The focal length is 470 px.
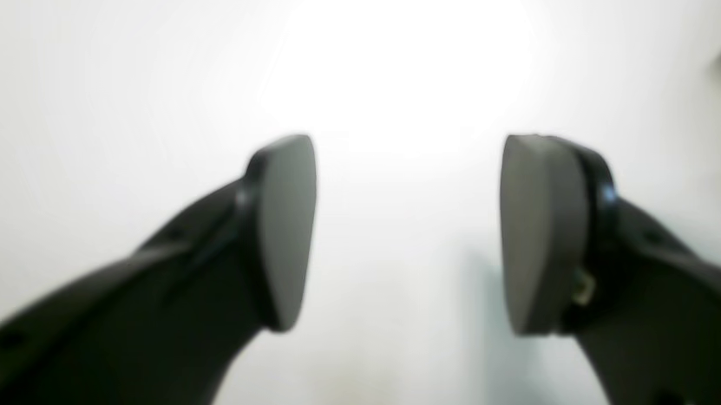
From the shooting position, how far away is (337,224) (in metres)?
0.19

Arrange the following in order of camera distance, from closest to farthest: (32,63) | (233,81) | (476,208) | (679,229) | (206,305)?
(206,305)
(679,229)
(476,208)
(233,81)
(32,63)

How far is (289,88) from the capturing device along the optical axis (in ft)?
0.64

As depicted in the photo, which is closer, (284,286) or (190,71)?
(284,286)

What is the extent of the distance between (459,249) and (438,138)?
0.04 m

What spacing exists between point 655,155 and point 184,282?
130 mm

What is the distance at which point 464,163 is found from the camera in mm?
161

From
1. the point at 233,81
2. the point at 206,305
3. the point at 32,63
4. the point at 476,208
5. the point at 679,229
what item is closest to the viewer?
the point at 206,305

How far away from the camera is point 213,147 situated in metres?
0.22

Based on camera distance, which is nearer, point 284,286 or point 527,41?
point 284,286

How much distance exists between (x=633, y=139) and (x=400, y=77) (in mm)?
82

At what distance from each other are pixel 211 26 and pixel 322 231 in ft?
0.35

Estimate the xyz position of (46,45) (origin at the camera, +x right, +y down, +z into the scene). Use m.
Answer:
(-0.175, -0.088, 0.282)

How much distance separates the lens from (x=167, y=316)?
74mm

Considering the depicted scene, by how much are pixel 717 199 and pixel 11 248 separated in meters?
0.36

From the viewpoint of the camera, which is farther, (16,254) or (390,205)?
(16,254)

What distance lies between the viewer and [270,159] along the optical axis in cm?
8.9

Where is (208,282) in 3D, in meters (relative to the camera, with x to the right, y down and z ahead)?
(-0.025, 0.013, 0.082)

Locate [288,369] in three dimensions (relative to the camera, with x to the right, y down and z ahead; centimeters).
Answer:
(-3.0, 7.0, 20.5)

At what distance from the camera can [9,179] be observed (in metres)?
0.31

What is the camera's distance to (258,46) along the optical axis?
0.20 metres

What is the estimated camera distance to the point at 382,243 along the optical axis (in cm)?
17.8

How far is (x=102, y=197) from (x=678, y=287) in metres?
0.27
